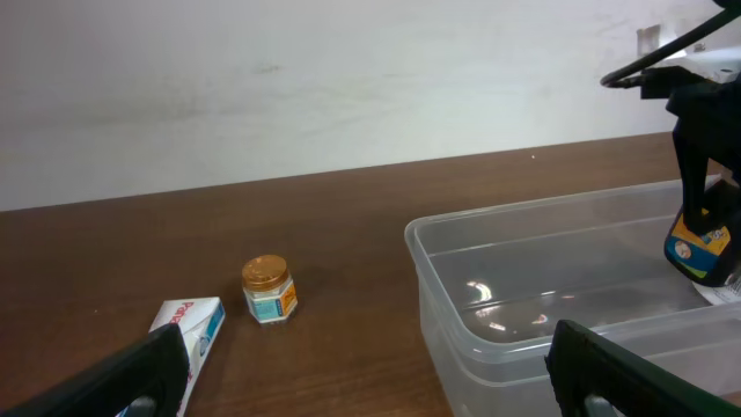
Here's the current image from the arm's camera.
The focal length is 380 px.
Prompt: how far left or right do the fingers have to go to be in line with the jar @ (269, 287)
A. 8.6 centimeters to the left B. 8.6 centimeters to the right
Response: A

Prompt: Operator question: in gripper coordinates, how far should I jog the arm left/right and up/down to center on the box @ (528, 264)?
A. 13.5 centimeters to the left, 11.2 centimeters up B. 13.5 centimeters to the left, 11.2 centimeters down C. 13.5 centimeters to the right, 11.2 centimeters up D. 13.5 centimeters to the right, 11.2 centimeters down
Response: D

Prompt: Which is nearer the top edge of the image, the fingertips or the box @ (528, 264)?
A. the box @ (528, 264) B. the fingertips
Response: A

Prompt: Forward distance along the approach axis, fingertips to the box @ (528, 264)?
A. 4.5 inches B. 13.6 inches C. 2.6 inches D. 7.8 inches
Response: D

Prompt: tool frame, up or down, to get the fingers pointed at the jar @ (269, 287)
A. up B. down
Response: B

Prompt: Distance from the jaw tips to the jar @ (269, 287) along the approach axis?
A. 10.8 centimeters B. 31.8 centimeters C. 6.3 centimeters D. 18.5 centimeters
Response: D

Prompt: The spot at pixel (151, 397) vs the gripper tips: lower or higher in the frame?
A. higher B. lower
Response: B

